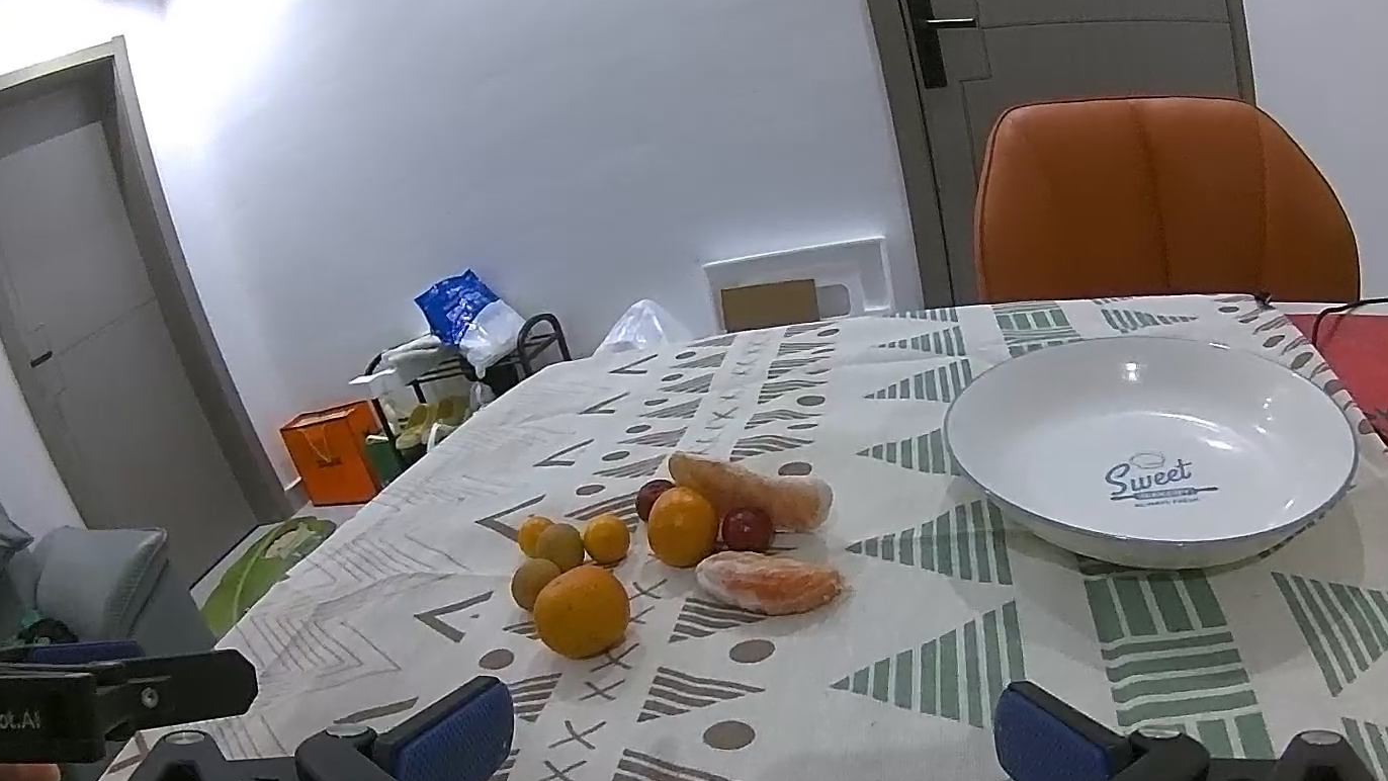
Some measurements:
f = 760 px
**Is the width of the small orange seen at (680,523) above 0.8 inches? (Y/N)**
Y

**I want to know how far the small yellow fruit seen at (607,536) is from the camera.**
15.2 inches

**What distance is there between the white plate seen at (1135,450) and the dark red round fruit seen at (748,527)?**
8.1 inches

